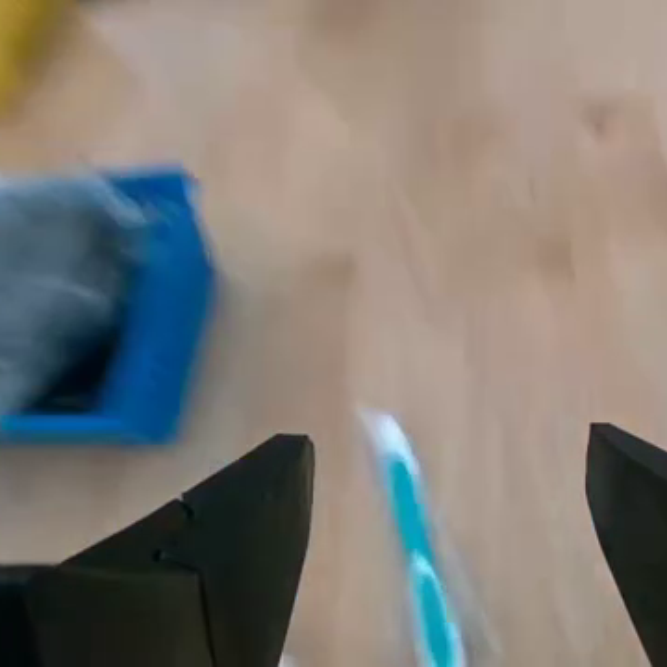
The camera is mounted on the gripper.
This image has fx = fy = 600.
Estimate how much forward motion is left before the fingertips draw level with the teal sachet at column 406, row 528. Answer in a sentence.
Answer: Ignoring sideways offset, the teal sachet at column 406, row 528 is ahead of the fingertips along the gripper's pointing direction by 9 cm.
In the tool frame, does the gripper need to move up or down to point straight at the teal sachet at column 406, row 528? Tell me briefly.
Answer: You'd move down.
